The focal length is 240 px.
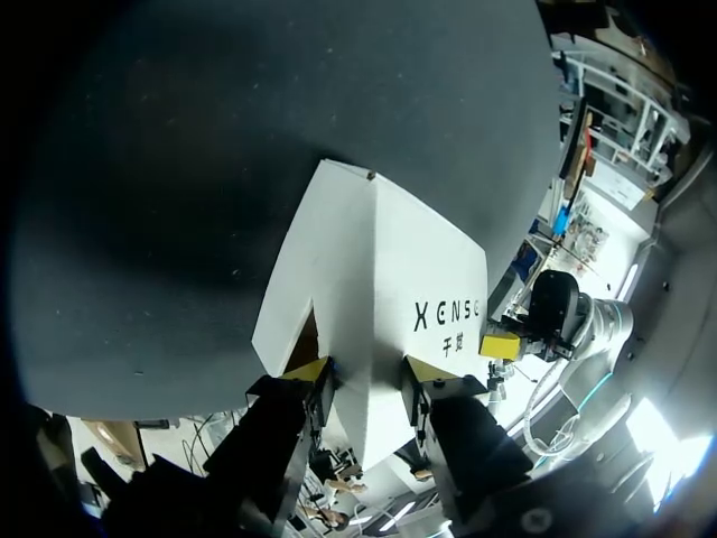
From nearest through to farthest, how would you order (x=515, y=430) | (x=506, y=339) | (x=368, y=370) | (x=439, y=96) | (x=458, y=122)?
1. (x=368, y=370)
2. (x=439, y=96)
3. (x=458, y=122)
4. (x=506, y=339)
5. (x=515, y=430)

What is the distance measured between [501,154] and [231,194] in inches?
11.82

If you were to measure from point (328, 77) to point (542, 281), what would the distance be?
32.0cm

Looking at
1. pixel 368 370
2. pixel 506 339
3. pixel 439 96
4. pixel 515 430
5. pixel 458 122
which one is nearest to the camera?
pixel 368 370

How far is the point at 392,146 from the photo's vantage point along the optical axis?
140 millimetres

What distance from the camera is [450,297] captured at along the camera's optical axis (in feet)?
0.527

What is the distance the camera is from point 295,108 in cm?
9.0

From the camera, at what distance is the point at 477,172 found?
226 millimetres

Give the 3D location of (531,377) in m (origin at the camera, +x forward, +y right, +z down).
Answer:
(2.862, 2.597, 1.596)

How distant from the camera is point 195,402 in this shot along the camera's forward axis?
0.478 ft

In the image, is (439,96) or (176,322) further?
(439,96)

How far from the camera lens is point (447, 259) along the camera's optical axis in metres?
0.156

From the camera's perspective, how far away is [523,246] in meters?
3.411

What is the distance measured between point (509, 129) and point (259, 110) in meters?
0.293

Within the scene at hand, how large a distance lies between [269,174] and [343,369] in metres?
0.103

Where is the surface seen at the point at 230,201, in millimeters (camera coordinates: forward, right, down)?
(98, -68, -37)

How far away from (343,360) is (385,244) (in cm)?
5.7

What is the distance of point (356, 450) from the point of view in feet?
0.336

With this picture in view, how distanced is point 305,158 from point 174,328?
129 millimetres

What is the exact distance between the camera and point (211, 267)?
0.109 metres

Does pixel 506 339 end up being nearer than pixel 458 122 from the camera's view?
No

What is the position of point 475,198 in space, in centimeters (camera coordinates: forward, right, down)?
(25.5, 13.0, -9.5)

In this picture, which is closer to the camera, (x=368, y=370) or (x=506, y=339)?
(x=368, y=370)
